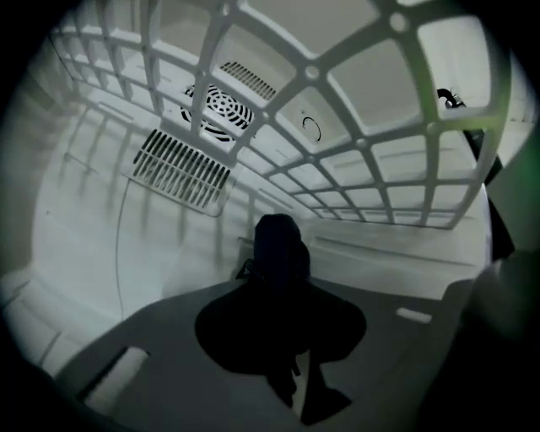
The nearer to the camera, of the spot at pixel column 306, row 99 and the dark cloth @ column 278, row 245, is the dark cloth @ column 278, row 245.
The distance of the spot at pixel column 236, row 251 from the slotted vent @ column 180, row 171 is about 9.5 cm.
The distance between the lens and the slotted vent @ column 180, row 171 is 9.7 cm.
The distance between the lens and the spot at pixel column 168, row 238 is 9.3 cm.
From the camera's viewpoint, the farther of the spot at pixel column 160, row 188 and the spot at pixel column 236, row 251 is the spot at pixel column 236, row 251.
